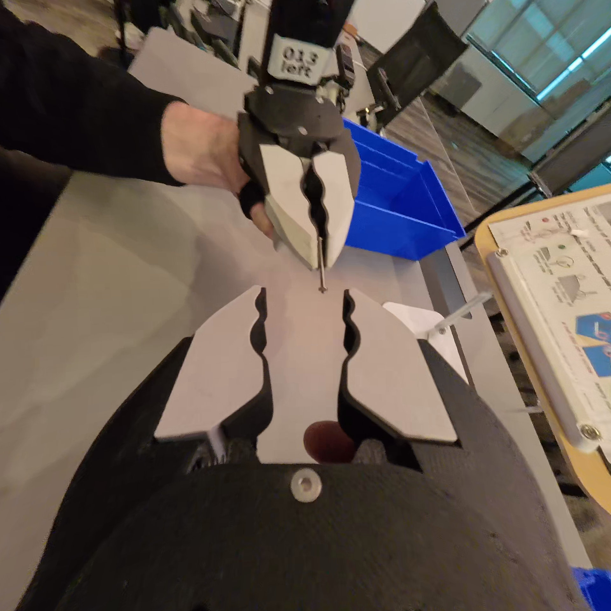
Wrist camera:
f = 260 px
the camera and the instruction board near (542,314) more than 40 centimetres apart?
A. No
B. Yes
A. No
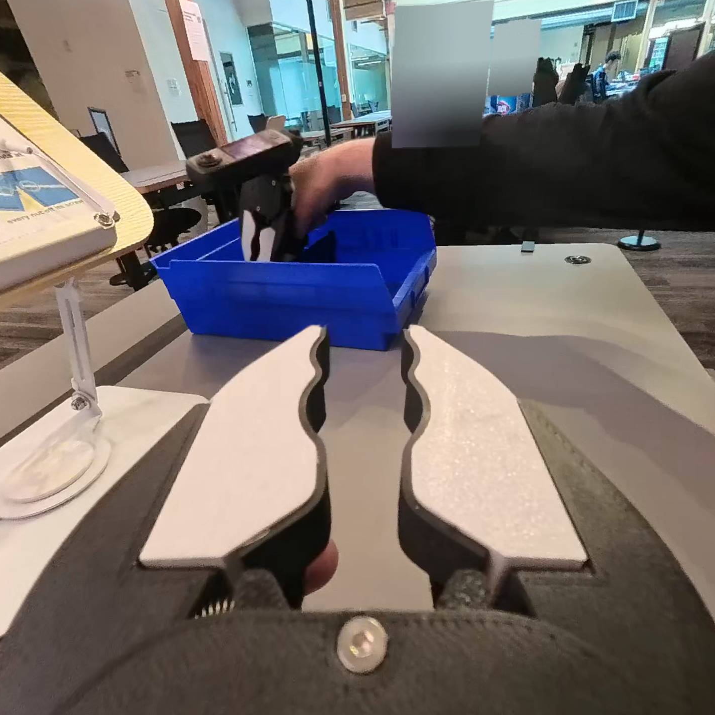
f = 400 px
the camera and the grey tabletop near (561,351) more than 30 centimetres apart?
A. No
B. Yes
B. Yes
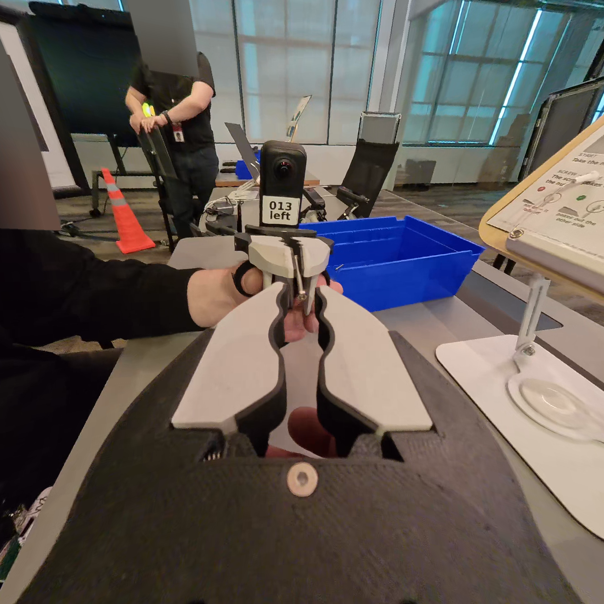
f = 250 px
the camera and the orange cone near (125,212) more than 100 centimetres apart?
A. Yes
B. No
A. Yes
